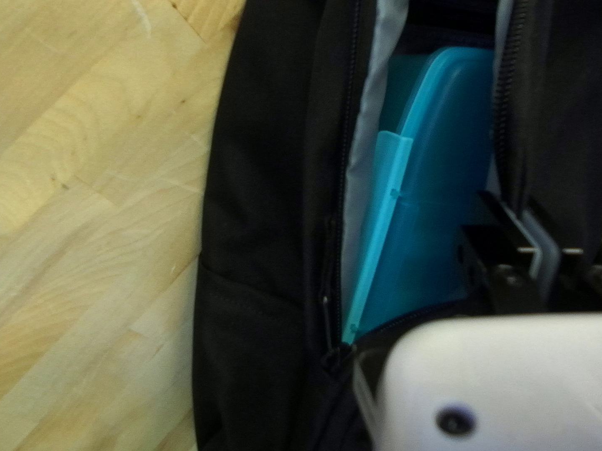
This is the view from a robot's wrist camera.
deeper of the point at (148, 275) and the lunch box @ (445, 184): point at (148, 275)
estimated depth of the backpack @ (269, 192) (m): 0.255
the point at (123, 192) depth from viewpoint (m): 0.243
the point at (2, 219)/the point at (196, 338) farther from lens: point at (196, 338)
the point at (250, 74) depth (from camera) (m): 0.243
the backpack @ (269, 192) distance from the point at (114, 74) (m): 0.097
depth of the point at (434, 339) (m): 0.077
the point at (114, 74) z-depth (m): 0.219
